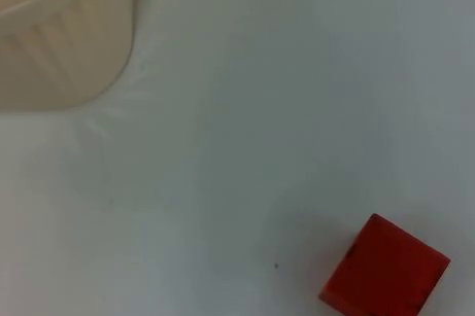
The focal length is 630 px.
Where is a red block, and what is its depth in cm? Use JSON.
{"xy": [385, 275], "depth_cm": 33.7}
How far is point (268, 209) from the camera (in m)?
0.405
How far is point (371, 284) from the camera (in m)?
0.337
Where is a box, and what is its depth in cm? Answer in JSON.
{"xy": [30, 38], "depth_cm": 31.7}
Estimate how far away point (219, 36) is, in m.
0.434
